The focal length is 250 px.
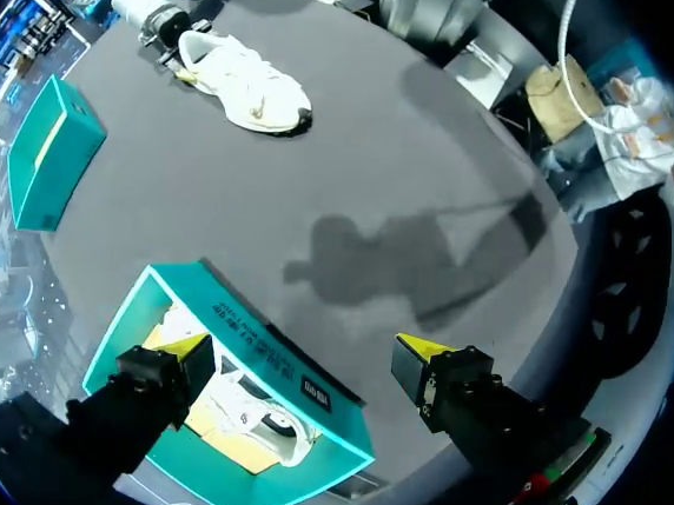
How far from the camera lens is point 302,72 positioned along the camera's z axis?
37.7 cm

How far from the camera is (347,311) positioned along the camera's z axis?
0.379 metres

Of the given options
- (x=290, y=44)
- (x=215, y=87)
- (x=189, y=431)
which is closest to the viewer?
(x=215, y=87)

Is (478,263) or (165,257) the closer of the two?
(165,257)

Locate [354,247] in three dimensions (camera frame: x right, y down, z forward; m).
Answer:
(0.026, -0.007, 0.381)

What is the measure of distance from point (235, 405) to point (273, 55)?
60.5cm

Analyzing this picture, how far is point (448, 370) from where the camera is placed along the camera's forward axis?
6.8 cm

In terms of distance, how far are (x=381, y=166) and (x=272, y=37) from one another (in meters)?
0.380

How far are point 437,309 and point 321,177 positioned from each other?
0.950 feet

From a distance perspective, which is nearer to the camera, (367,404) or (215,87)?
(215,87)

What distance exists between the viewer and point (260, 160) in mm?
370

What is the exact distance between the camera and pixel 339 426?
0.264 meters

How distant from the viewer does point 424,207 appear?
1.284ft

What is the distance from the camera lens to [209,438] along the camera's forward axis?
0.343 m

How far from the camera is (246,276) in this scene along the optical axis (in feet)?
1.200

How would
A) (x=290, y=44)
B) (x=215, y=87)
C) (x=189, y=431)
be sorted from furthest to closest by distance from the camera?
(x=290, y=44)
(x=189, y=431)
(x=215, y=87)

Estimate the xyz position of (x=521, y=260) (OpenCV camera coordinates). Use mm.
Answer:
(380, 18, 409)

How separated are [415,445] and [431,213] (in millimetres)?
467

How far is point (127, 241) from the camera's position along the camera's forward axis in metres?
0.345

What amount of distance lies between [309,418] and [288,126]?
1.294 ft

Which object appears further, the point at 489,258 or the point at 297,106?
the point at 489,258

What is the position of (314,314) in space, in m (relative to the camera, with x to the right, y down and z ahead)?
(-0.034, 0.096, 0.374)

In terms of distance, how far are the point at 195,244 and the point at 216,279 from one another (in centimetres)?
6.9
